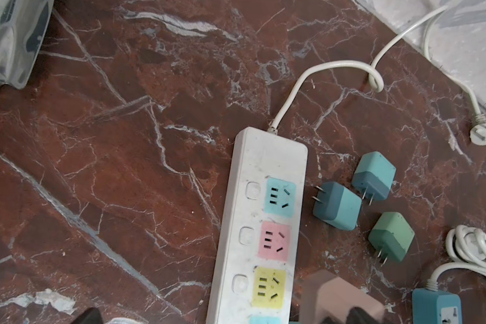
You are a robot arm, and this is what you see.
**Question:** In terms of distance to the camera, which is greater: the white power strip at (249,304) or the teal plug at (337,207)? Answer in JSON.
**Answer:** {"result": "teal plug"}

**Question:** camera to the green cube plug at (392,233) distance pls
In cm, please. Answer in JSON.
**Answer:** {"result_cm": 31.7}

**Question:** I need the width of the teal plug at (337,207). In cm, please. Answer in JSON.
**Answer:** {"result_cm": 5.3}

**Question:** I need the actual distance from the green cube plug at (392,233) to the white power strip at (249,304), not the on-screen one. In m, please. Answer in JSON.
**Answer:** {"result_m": 0.207}

